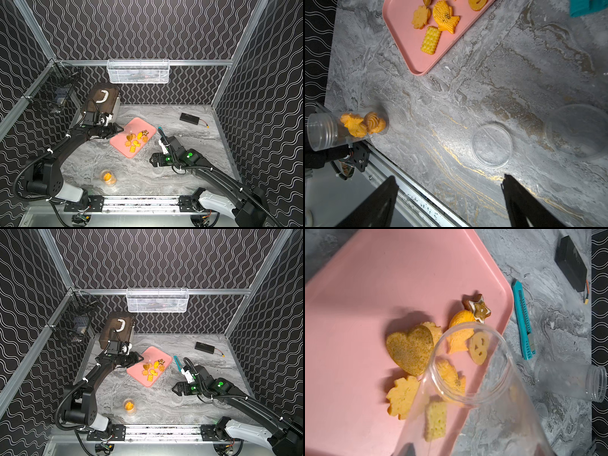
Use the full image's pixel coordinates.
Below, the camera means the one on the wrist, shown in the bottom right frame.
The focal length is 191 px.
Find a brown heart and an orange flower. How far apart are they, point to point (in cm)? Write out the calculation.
Brown heart: pixel (410, 353), depth ≈ 20.3 cm
Orange flower: pixel (404, 397), depth ≈ 20.6 cm
Gap across the image ≈ 4.6 cm
Depth gap = 20.6 - 20.3 = 0.3 cm
Straight-line distance = sqrt(gap across the image^2 + depth gap^2) = sqrt(4.6^2 + 0.3^2) = 4.6 cm
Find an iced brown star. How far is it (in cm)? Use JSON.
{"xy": [478, 307], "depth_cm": 27.2}
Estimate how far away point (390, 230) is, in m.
0.204
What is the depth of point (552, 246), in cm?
46.4
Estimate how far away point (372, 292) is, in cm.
19.4
